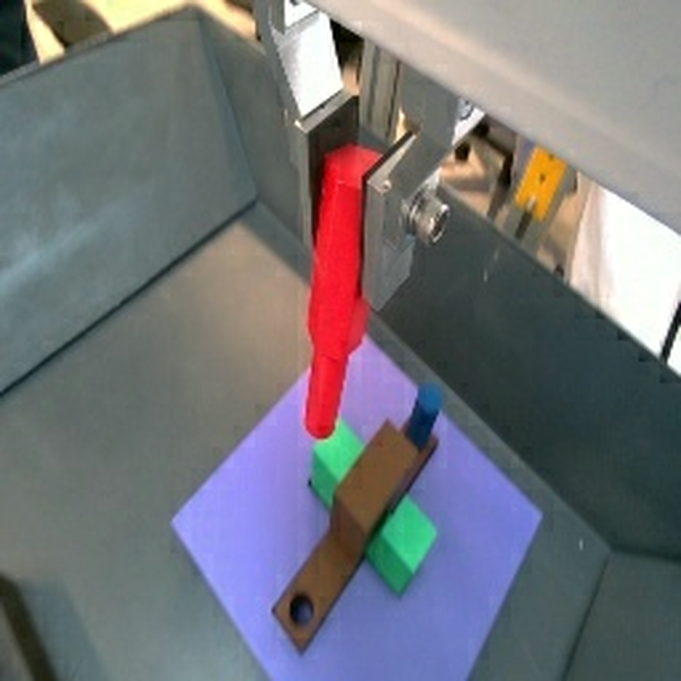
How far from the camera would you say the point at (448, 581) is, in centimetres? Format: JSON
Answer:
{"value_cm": 34}
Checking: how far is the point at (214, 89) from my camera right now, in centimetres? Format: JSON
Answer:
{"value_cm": 57}
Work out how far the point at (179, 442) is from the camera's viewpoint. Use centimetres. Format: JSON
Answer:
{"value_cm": 43}
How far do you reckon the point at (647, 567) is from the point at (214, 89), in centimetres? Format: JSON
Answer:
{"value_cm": 64}
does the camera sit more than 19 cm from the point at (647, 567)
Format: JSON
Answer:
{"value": true}
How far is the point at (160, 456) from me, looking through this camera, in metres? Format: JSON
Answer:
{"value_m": 0.42}
